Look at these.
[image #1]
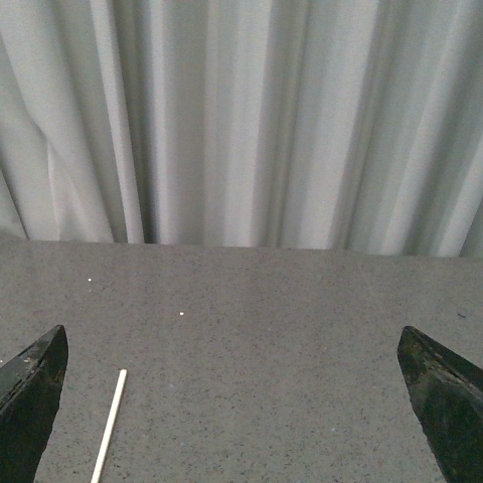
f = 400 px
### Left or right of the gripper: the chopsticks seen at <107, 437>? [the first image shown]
Left

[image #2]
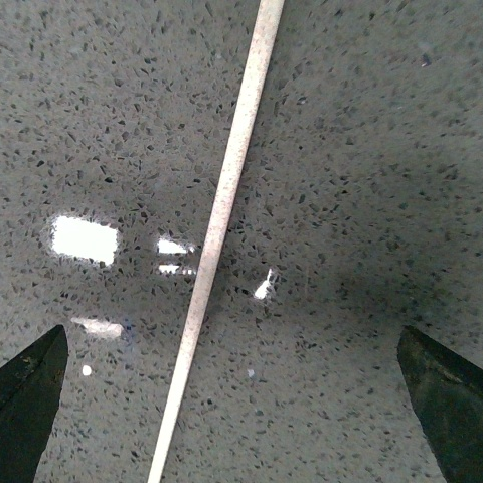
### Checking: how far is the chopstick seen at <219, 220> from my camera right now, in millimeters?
Around 139 millimetres

